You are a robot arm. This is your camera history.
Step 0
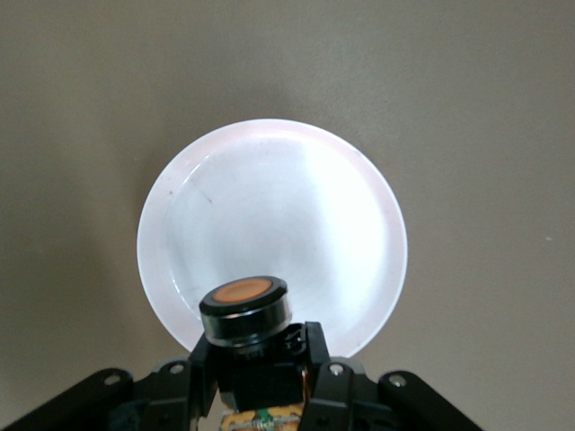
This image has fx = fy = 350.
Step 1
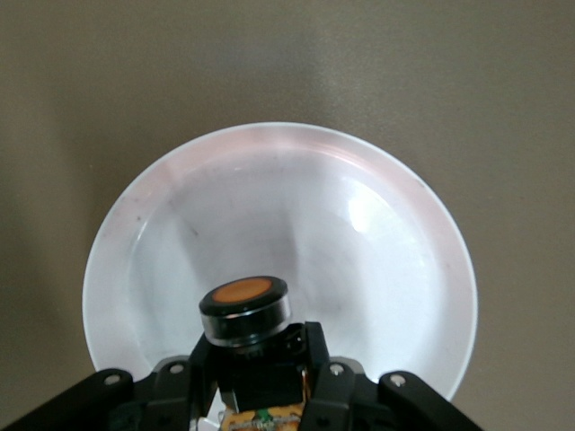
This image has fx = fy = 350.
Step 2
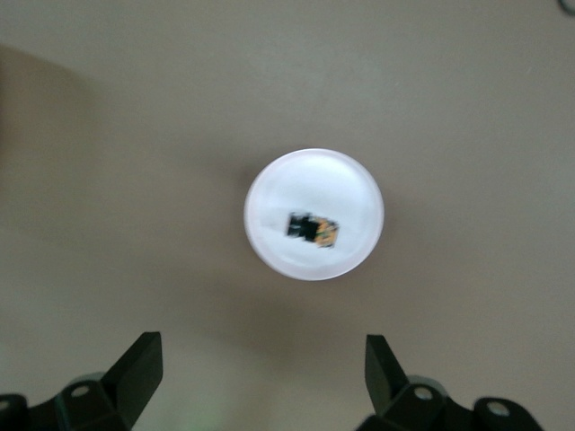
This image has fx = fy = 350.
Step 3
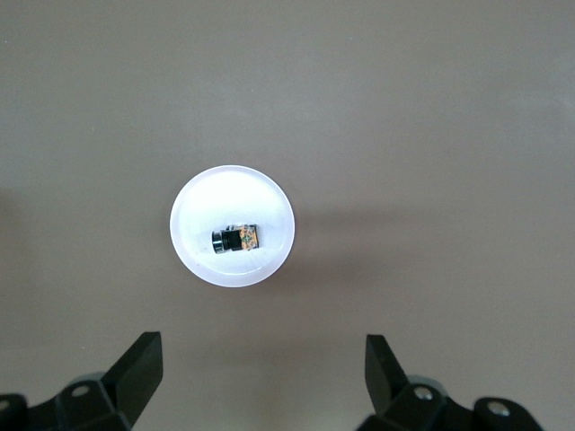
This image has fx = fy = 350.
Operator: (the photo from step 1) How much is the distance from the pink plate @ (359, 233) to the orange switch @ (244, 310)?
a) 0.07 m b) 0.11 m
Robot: a
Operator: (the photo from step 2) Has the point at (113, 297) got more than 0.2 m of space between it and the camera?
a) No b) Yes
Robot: b
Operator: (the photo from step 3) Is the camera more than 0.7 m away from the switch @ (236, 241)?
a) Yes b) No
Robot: b
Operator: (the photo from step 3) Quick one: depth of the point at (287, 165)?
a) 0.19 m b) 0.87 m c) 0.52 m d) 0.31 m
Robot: c
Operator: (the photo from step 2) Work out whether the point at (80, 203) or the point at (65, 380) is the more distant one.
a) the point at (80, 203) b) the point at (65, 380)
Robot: b
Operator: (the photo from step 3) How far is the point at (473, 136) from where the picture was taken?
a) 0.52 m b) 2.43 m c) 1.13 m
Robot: a
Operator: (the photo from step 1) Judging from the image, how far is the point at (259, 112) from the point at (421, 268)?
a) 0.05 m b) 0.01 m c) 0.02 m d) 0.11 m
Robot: d
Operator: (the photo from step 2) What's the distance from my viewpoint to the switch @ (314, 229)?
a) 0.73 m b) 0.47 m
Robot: b
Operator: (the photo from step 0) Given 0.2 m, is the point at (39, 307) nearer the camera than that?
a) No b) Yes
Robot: a
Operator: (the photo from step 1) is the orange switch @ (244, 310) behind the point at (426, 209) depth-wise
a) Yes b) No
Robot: b
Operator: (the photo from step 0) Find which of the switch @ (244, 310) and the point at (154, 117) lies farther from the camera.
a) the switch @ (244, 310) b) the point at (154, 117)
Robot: b
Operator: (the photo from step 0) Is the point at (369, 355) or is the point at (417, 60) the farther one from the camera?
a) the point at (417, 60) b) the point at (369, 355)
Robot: b
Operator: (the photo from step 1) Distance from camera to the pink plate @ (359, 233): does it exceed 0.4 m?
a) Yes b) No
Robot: b
